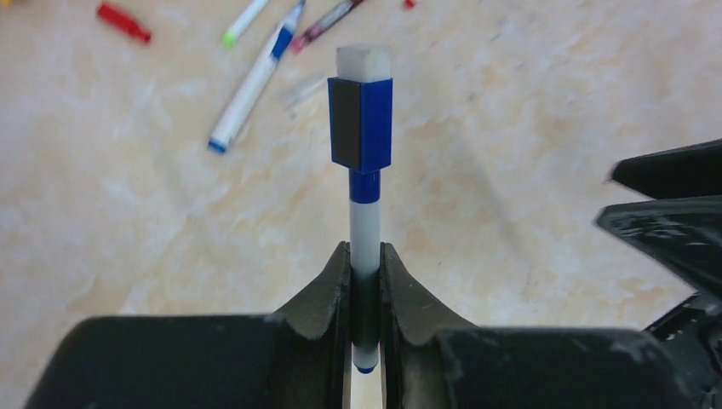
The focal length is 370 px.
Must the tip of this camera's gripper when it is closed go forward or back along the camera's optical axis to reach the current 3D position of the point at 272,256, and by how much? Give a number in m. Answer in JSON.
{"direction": "forward", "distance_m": 0.127}

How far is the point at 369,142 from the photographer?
9.9cm

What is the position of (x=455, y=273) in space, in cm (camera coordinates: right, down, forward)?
(7.3, 5.7, 30.6)

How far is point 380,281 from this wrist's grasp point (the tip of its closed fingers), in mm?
31

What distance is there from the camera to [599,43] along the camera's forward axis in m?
0.35

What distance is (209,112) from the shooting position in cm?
27.4

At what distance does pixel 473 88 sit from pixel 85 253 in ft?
1.07

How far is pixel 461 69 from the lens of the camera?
32.1 cm

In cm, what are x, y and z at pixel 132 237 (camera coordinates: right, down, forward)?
(-16.5, 2.3, 25.6)

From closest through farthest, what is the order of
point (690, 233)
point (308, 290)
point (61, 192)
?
point (308, 290) < point (690, 233) < point (61, 192)

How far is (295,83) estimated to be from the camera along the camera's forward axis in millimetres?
289

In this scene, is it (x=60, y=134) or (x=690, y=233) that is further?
(x=60, y=134)

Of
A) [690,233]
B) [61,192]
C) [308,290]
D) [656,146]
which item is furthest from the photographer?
[656,146]

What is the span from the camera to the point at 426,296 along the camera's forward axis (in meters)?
0.10

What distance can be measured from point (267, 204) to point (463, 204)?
16.0 centimetres

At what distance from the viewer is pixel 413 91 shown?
310 mm

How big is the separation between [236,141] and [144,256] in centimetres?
10.5

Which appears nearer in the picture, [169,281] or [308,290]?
[308,290]

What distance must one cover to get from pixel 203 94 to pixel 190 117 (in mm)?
20

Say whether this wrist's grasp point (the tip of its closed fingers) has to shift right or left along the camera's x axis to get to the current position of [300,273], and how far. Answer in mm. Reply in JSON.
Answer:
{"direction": "left", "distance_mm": 51}

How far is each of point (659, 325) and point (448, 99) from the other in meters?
0.29

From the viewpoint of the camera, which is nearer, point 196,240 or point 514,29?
point 196,240

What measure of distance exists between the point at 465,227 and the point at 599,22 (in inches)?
9.86

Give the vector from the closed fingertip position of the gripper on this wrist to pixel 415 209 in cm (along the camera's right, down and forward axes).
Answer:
(4.0, -1.6, 15.3)

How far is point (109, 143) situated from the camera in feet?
0.84

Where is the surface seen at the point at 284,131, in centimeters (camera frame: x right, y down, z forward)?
(-6.4, -5.6, 28.4)

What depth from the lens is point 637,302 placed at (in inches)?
13.49
